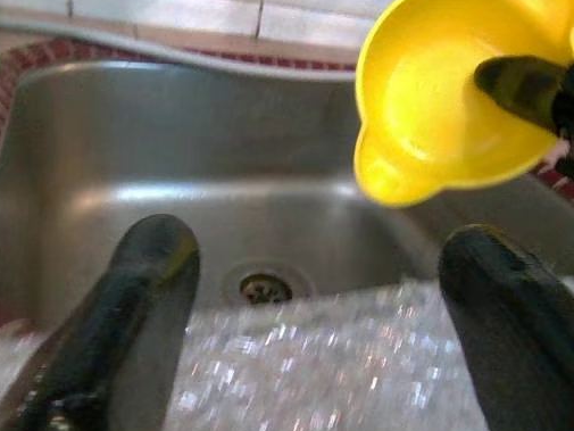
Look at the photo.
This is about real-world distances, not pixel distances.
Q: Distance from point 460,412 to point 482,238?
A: roughly 7.1 centimeters
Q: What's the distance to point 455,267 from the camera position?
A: roughly 9.7 centimeters
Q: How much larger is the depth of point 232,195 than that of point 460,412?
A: roughly 36.5 centimeters
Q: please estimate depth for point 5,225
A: roughly 24.0 centimeters
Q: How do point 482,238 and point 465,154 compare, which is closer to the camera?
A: point 482,238
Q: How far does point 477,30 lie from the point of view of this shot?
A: roughly 25.4 centimeters
